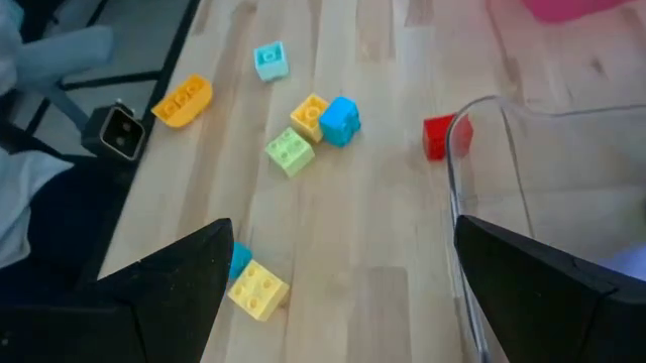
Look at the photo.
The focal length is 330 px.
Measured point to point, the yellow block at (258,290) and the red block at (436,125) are 0.185 m apart.
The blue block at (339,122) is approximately 0.041 m in width.
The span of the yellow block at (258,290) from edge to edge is 0.035 m.
